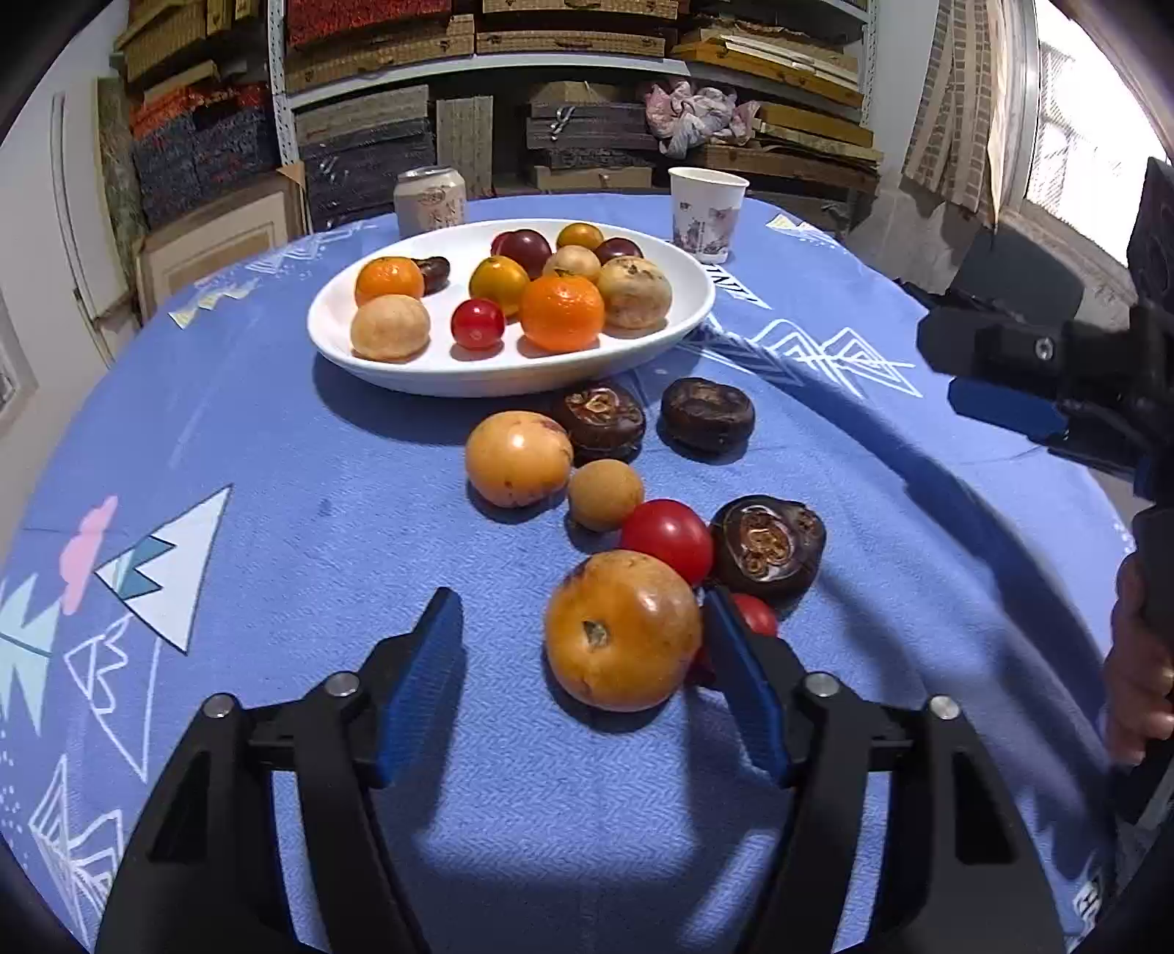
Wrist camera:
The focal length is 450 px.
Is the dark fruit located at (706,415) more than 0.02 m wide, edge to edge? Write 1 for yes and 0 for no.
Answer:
1
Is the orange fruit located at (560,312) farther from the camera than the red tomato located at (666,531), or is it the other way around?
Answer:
The orange fruit
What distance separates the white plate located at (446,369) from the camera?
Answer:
17.4 cm
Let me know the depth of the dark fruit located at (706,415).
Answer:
18.5 cm
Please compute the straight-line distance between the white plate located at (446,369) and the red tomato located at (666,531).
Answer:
10.7 cm
